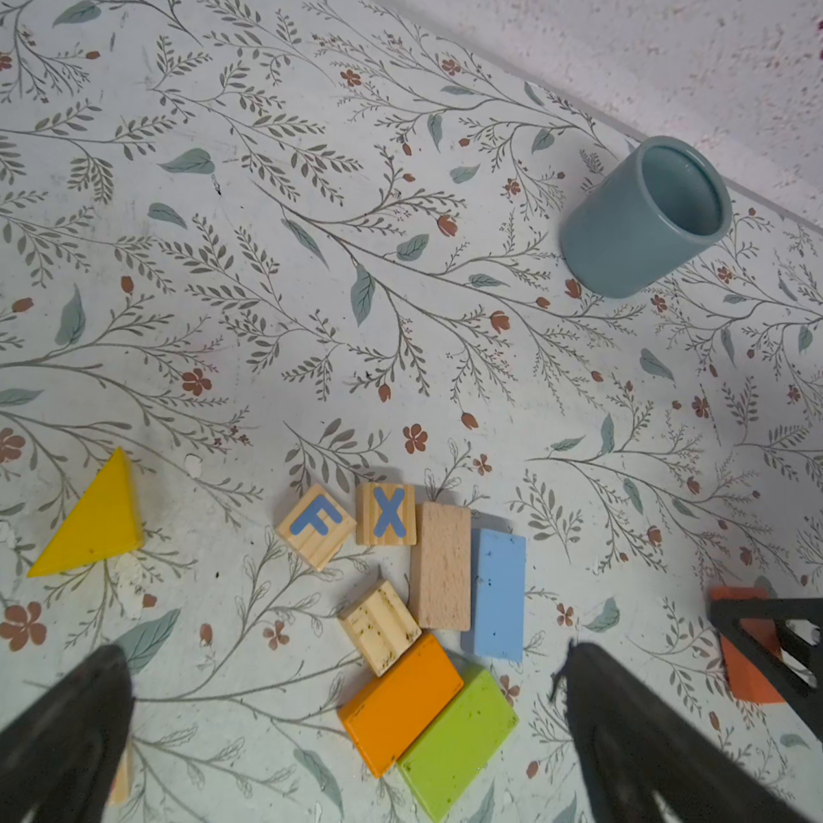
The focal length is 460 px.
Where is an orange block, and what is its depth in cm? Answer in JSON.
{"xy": [398, 704], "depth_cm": 21.9}
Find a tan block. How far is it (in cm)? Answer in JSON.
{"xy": [439, 558], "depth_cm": 24.6}
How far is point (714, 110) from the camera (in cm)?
43.5
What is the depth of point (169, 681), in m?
0.209
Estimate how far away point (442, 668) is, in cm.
23.1
